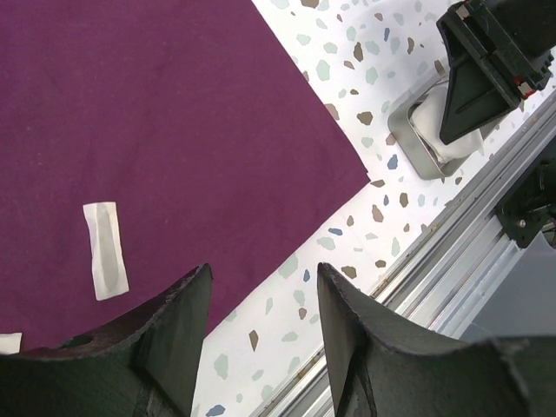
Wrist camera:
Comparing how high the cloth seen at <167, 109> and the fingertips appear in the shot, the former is higher.
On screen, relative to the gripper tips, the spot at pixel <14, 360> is lower.
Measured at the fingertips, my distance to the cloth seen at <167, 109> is 18.6 cm.
